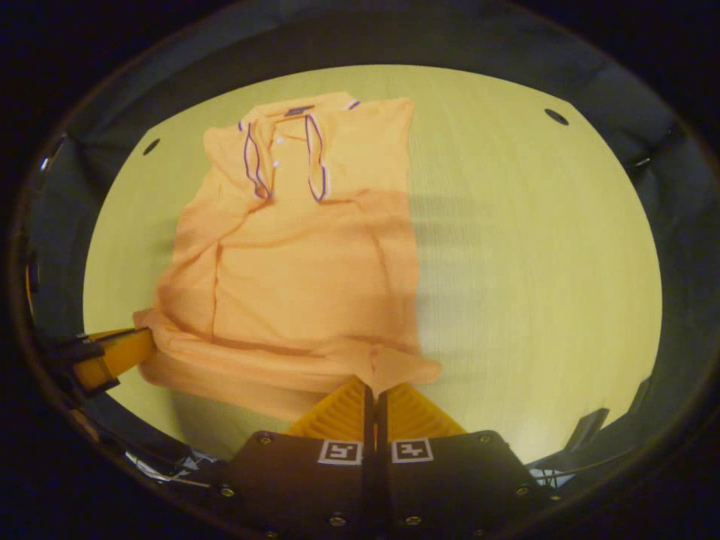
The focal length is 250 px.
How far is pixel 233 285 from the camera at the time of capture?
198 mm

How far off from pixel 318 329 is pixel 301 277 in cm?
5.1

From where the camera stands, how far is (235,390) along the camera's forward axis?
0.17 m

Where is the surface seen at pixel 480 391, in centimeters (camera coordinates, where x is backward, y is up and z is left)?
(-16.2, -11.8, -10.1)

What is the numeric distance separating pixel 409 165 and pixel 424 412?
0.797 ft

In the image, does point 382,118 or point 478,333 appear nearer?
point 478,333

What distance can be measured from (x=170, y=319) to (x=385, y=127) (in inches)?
13.42

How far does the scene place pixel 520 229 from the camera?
0.20 metres

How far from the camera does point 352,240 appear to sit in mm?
202

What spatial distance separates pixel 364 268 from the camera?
0.639ft

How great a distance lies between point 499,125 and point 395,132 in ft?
0.55

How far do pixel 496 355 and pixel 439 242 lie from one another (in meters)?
0.12

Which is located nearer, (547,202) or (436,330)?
(436,330)

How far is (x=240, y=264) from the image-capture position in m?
0.20

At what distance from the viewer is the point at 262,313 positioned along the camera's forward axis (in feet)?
0.62

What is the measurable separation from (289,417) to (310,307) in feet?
0.38

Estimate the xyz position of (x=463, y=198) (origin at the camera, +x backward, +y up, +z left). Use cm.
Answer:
(-21.1, 8.1, -10.1)

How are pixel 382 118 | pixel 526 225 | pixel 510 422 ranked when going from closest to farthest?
pixel 510 422 → pixel 526 225 → pixel 382 118

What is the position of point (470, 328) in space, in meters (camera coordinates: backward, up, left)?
(-0.178, -0.054, -0.091)

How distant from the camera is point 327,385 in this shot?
16.2 cm

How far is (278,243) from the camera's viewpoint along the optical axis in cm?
20.7

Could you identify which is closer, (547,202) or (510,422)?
(510,422)

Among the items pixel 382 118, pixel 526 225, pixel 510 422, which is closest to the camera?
pixel 510 422
